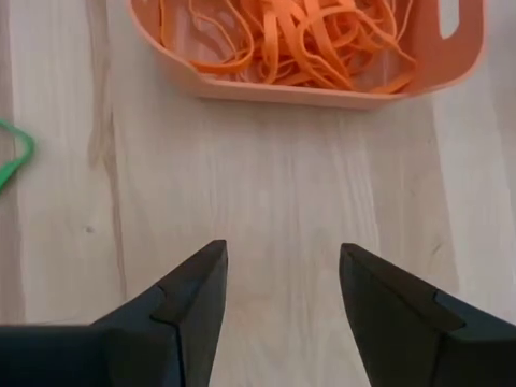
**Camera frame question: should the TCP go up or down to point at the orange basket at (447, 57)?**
up

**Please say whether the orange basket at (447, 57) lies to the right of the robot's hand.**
yes

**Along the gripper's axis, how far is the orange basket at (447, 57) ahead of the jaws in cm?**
8.6 centimetres

